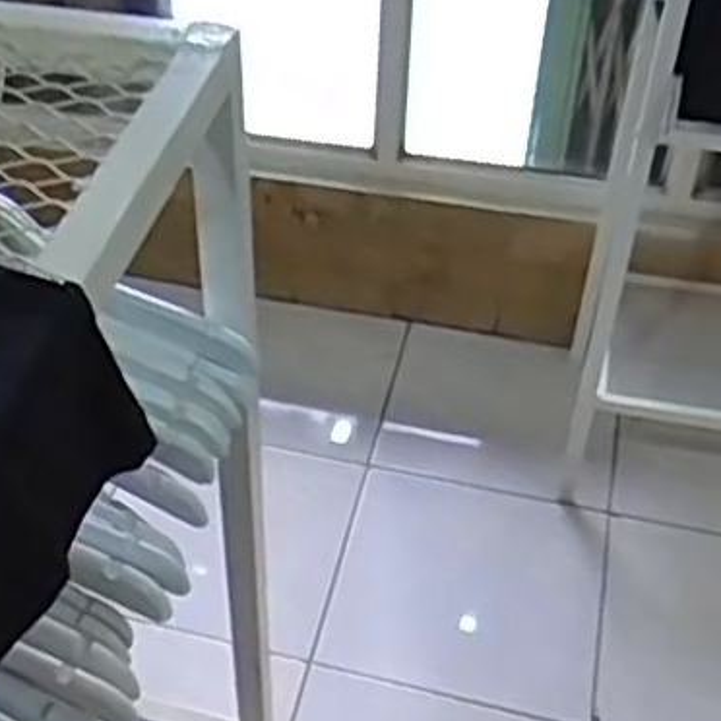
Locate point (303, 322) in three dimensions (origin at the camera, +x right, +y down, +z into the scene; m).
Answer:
(-0.112, -0.073, 2.197)

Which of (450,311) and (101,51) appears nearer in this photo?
(101,51)

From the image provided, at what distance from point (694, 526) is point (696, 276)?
17.31 inches

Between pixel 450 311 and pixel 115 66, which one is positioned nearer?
pixel 115 66

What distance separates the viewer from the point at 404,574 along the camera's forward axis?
6.147 ft

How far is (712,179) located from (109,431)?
1.595 meters

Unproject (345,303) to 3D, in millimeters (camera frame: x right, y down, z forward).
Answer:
(-30, -112, 2233)

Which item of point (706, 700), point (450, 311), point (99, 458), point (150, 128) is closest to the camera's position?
point (99, 458)

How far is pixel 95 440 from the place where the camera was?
1.957ft

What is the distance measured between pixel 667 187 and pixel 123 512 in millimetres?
1445

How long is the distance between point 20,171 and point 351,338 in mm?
1584

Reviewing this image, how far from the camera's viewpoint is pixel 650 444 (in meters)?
1.959

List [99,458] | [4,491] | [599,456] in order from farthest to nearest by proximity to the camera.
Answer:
[599,456], [99,458], [4,491]

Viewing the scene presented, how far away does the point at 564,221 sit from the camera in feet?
6.724

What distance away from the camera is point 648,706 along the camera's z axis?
1671mm

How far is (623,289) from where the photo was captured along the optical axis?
2.040 meters

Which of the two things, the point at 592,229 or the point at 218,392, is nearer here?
the point at 218,392

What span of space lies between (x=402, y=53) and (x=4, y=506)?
4.666 ft

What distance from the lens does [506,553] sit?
6.245 ft

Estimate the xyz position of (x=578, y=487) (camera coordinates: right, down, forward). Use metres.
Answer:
(0.357, 0.210, 1.934)

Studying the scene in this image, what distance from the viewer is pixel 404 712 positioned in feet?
5.439

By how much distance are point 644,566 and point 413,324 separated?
631 mm

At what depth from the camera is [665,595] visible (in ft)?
6.068
